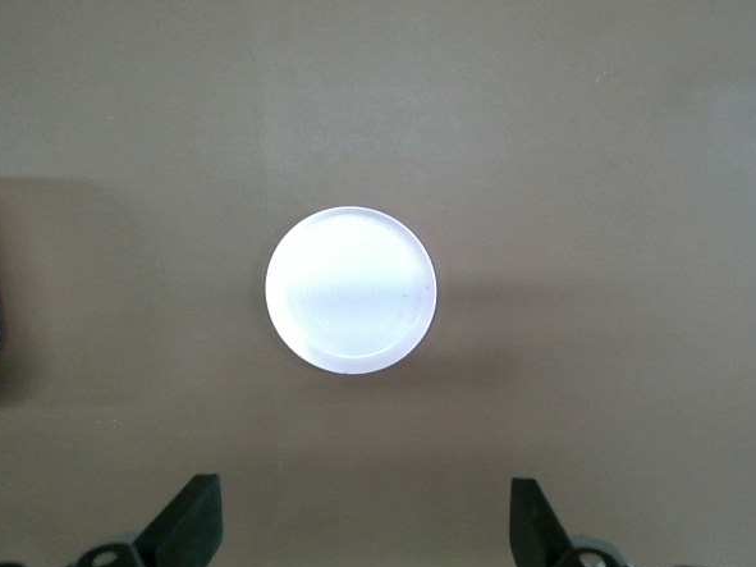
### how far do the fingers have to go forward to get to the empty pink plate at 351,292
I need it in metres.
Around 0.394 metres.

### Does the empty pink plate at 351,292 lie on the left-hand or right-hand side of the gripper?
Left.

